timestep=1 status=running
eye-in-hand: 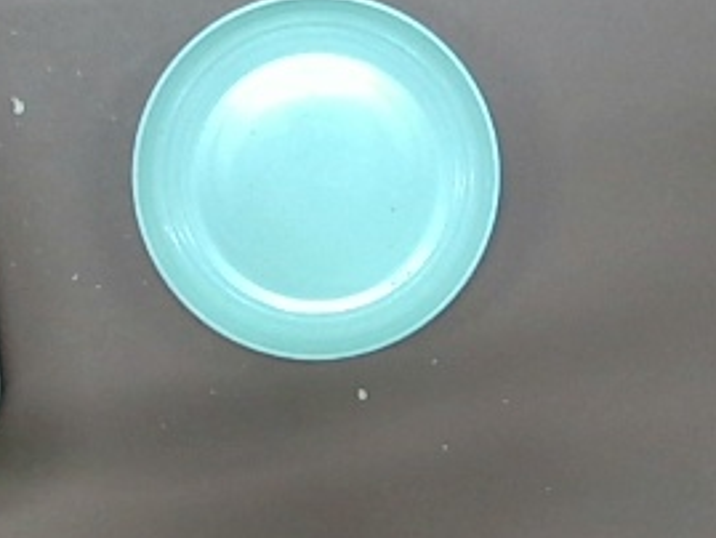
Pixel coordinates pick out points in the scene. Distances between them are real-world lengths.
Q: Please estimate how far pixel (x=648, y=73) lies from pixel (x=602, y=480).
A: ~23.7 centimetres
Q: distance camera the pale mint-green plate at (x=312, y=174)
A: ~57.7 centimetres
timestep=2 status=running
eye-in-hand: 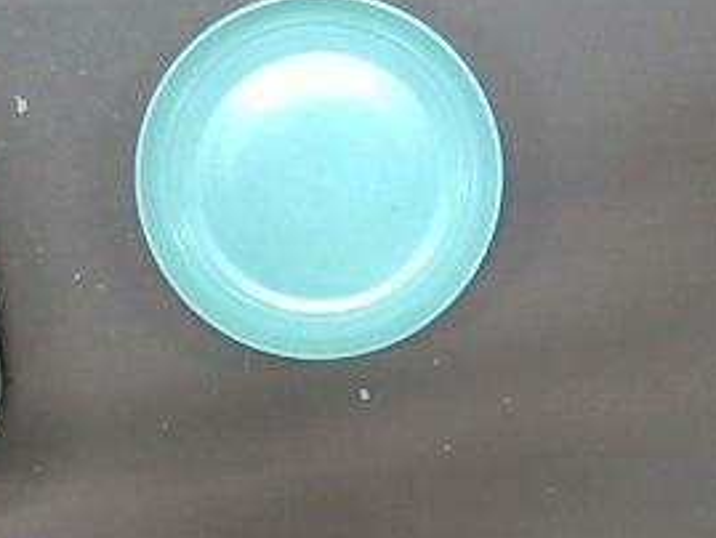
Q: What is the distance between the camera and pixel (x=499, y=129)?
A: ~58.5 centimetres
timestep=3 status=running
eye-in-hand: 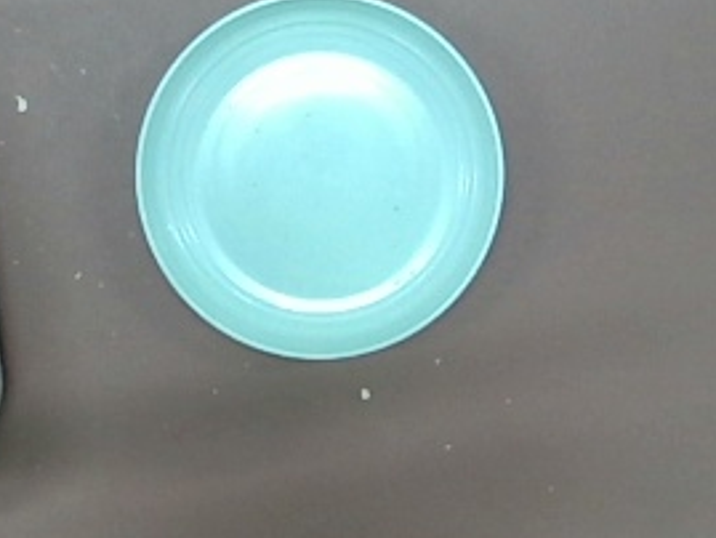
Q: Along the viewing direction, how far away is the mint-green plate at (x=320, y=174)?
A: ~57.6 centimetres
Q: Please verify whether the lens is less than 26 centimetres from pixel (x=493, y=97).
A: no
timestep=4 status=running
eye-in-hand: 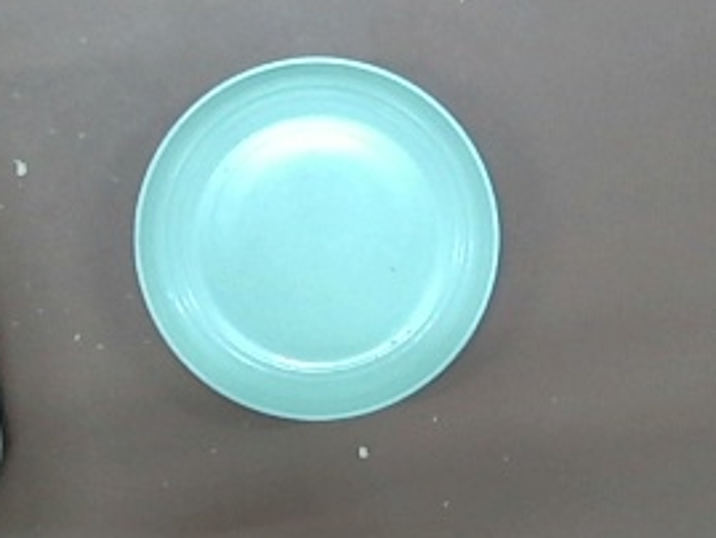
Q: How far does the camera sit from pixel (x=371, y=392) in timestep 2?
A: ~60.2 centimetres
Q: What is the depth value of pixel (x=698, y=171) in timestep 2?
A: ~59.3 centimetres
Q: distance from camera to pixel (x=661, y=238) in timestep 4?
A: ~59.8 centimetres
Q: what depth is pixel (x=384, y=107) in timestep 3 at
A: ~57.1 centimetres
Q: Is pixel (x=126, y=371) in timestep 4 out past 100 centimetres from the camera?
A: no
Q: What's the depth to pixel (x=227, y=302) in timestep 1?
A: ~57.8 centimetres
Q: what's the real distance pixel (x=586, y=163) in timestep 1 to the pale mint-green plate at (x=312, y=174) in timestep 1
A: ~15.5 centimetres
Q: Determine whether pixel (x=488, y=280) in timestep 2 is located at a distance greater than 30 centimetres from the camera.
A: yes
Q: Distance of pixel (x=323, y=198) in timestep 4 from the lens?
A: ~57.8 centimetres
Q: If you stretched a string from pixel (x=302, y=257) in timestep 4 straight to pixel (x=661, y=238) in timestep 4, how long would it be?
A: ~20.6 centimetres
